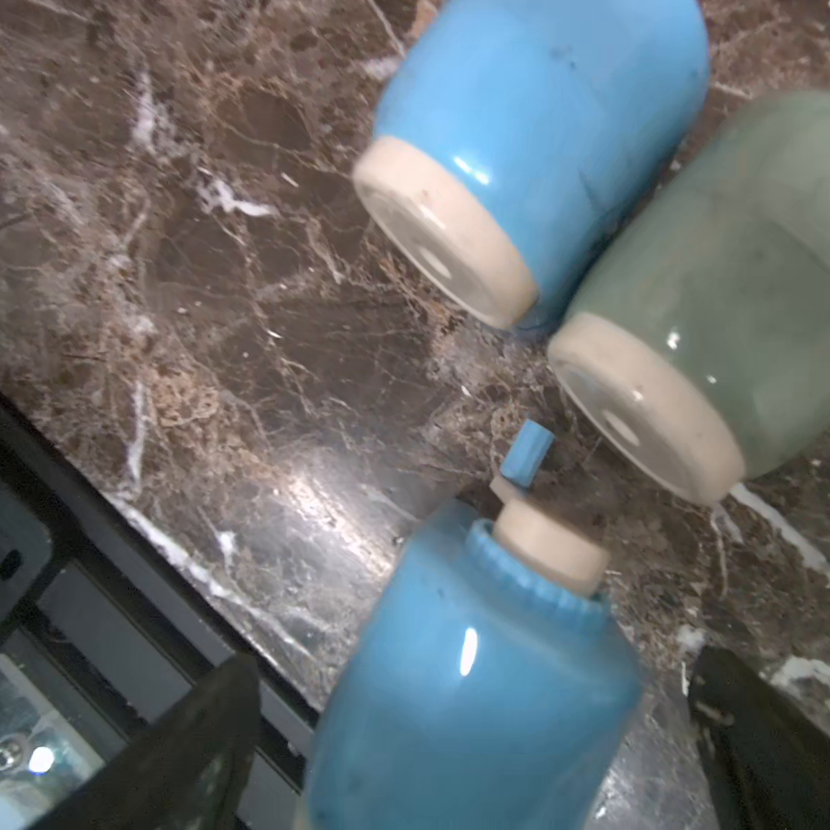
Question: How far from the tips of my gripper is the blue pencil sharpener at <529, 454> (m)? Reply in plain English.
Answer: The fingertips are 0.065 m from the blue pencil sharpener at <529, 454>.

